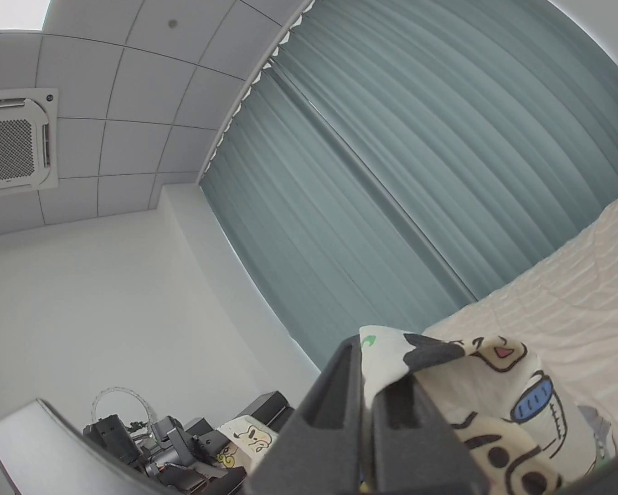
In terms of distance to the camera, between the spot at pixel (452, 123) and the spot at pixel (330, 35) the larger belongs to the spot at pixel (330, 35).
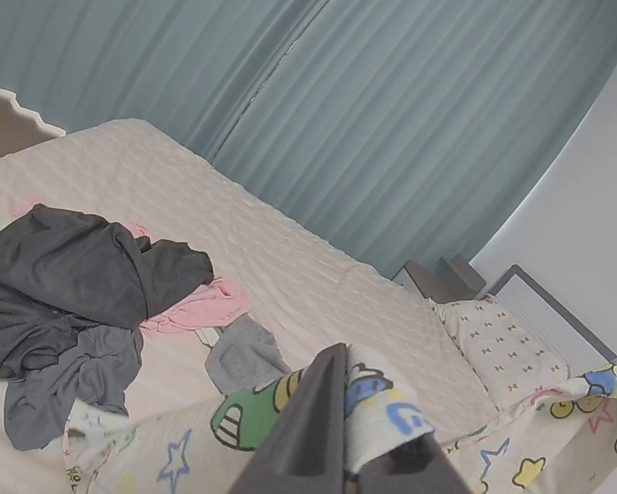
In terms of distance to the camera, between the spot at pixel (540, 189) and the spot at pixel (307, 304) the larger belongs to the spot at pixel (540, 189).
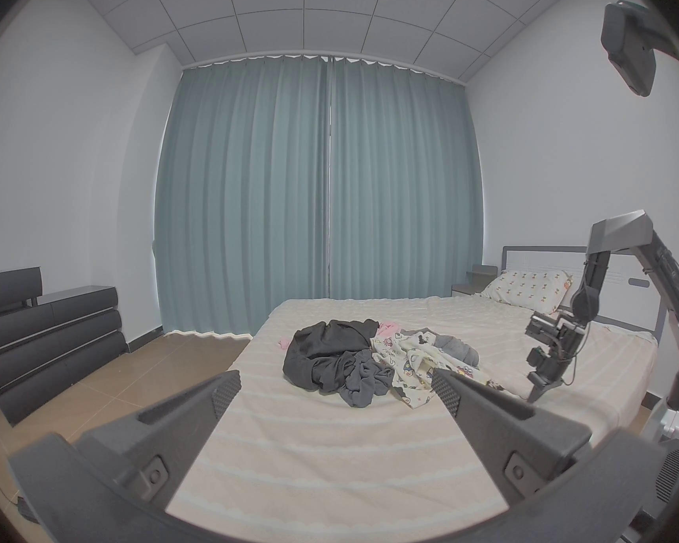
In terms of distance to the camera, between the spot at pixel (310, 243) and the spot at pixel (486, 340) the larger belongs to the spot at pixel (310, 243).
